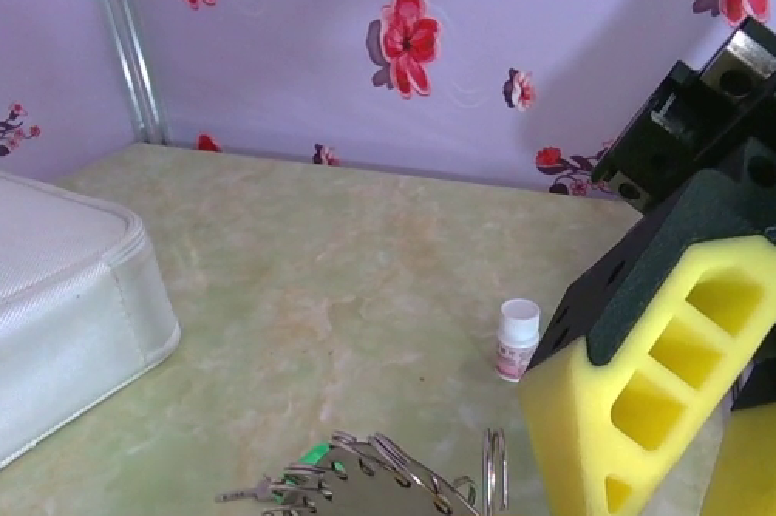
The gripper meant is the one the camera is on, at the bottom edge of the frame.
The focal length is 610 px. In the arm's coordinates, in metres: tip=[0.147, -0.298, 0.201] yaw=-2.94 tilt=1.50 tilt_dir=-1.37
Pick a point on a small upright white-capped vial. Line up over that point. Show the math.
Small upright white-capped vial: pixel (517, 339)
Going straight down, the gripper lands: below the picture
Offset right in the picture ≈ 0.018 m
Offset up in the picture ≈ 0.258 m
Picture right, in the arm's axes = (cos(yaw), sin(yaw)) = (cos(-2.94), sin(-2.94)) = (-0.980, -0.200)
Picture up, in the arm's axes = (-sin(yaw), cos(yaw)) = (0.200, -0.980)
Move = offset right · picture right + offset up · picture up = 0.018 · (-0.980, -0.200) + 0.258 · (0.200, -0.980) = (0.034, -0.256) m
Goal = tip + move = (0.147, -0.298) + (0.034, -0.256) = (0.181, -0.554) m
Length of the move = √(0.034² + (-0.256)²) = 0.258 m
Already lined up (within 0.02 m)? 0.258 ≥ 0.02, so no
